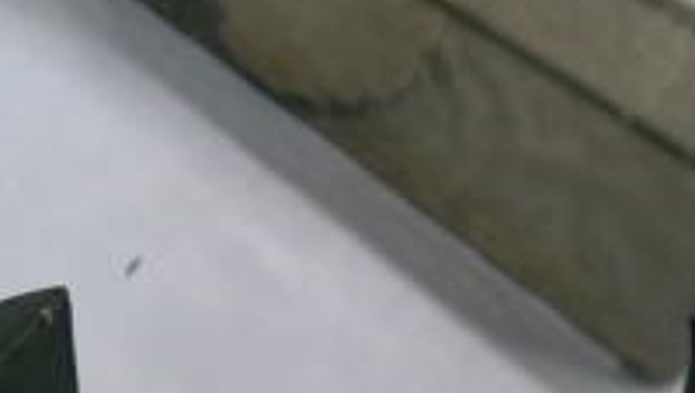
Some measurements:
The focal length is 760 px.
Give the 3D distance separating the point at (244, 151) and the point at (557, 290). [centimetres]
Answer:
The point at (244, 151) and the point at (557, 290) are 10.7 centimetres apart.
What's the distance to the point at (585, 356) from the camera position in centimetres?
Answer:
The range from the camera to the point at (585, 356) is 21.0 centimetres.
How long would a straight line from the point at (474, 335) to the point at (561, 255) be in centimetres?
Answer:
Straight-line distance, the point at (474, 335) to the point at (561, 255): 3.4 centimetres.
What is the depth value of the point at (561, 255) in centimetres?
Answer:
The point at (561, 255) appears at a camera distance of 19.8 centimetres.
please estimate depth for the point at (474, 335)
[centimetres]
Answer:
Along the camera's viewing axis, the point at (474, 335) is 21.2 centimetres out.
So how far away from us is the point at (255, 26) in this picture in centimetres?
Answer:
The point at (255, 26) lies at roughly 23.9 centimetres from the camera.
Work out how far the point at (557, 290) is from the camera's viewpoint. [centimetres]
Answer:
From the lens, the point at (557, 290) is about 20.8 centimetres away.
